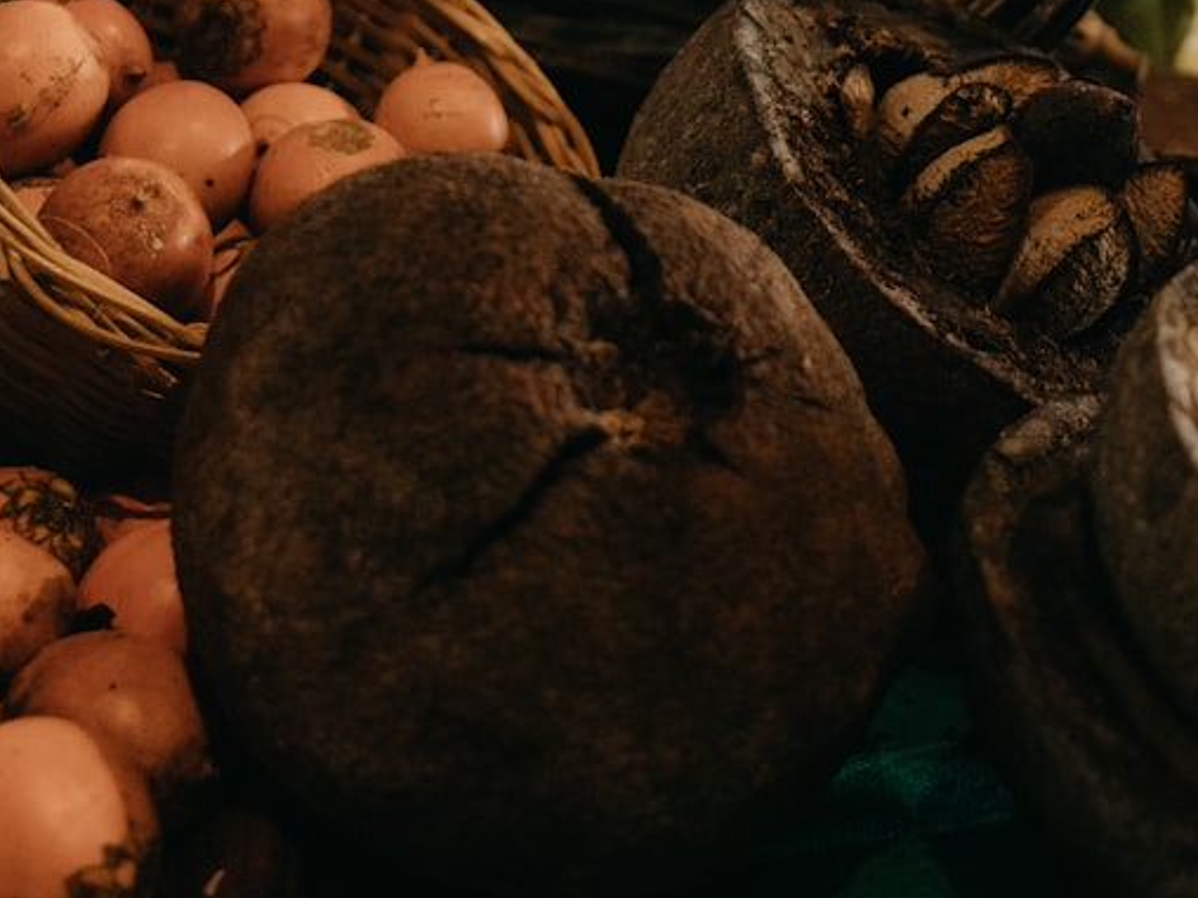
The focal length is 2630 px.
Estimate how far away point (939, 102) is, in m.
0.603
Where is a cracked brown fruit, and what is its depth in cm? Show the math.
Pixel: (536, 529)
Edge pixels: (281, 225), (777, 819)
Span in pixels = √((777 - 281)² + (819 - 225)²) = 774 px
True span ≈ 13.9 cm
Depth = focal length × true span / span in pixels = 2630 × 13.9 / 774 = 47.2 cm
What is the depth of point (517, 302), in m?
0.479
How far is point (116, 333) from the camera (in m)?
0.550
